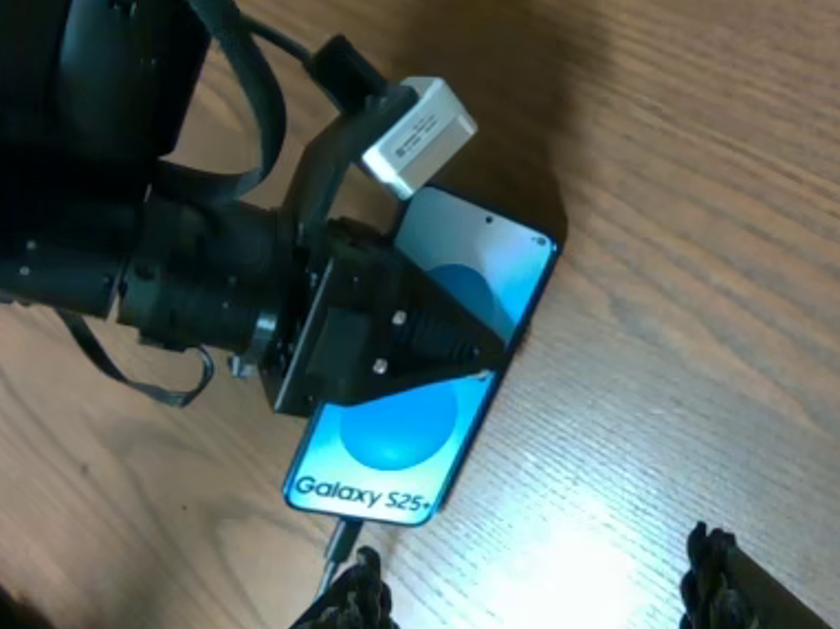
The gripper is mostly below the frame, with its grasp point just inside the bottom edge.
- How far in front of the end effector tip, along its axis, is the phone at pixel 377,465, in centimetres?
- 20.1 cm
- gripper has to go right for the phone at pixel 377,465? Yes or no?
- No
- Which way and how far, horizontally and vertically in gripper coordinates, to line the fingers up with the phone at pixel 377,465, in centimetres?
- 6.4 cm to the left and 11.1 cm down
